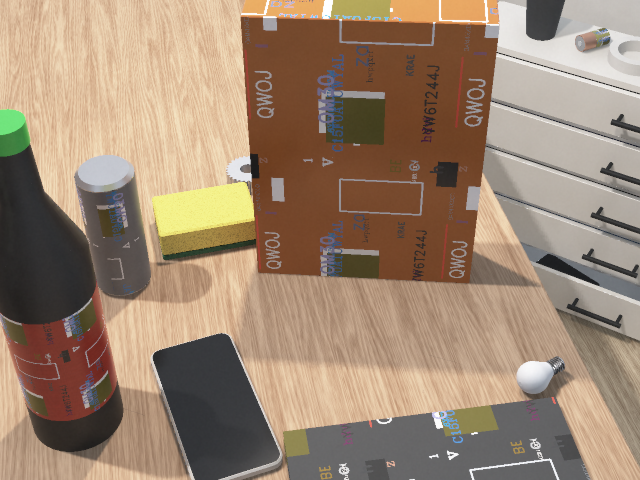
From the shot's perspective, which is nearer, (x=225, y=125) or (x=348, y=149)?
(x=348, y=149)

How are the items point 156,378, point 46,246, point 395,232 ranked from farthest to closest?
point 395,232, point 156,378, point 46,246

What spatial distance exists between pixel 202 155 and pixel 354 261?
0.861ft

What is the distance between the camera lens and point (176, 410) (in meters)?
0.859

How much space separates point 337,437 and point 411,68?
1.008 ft

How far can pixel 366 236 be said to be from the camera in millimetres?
954

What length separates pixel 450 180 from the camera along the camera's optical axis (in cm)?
90.3

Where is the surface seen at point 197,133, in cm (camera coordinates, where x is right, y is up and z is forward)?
(-14.2, 12.3, 117.7)

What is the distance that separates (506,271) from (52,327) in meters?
0.455

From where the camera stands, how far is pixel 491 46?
0.812 meters

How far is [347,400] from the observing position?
34.47 inches

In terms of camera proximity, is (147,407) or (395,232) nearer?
(147,407)

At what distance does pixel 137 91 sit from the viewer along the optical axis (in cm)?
124.5

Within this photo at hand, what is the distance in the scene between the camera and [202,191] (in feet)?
3.414

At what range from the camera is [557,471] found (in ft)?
2.637

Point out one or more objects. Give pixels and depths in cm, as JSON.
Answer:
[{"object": "bottle", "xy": [52, 306], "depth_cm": 73.1}, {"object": "bulb", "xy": [538, 374], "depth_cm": 86.1}]

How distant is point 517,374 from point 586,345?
1398mm

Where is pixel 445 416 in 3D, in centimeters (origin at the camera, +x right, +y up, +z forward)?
(10.4, -14.7, 84.6)
